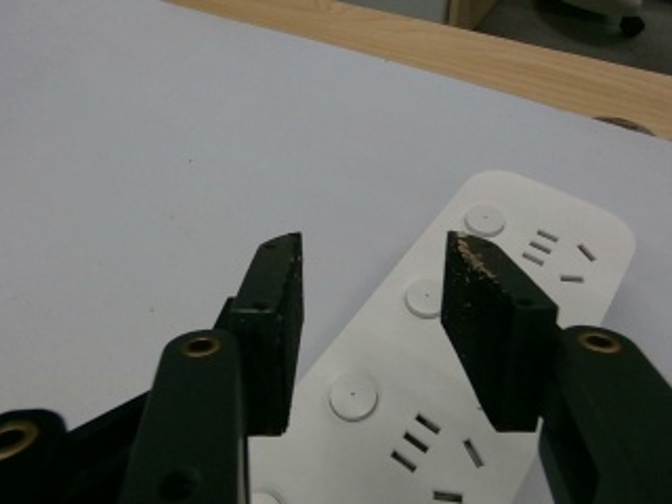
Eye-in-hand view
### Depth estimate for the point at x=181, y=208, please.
24.0 centimetres

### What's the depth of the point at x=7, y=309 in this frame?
20.9 centimetres

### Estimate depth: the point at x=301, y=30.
39.7 centimetres

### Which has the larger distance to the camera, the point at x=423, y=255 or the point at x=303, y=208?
the point at x=303, y=208

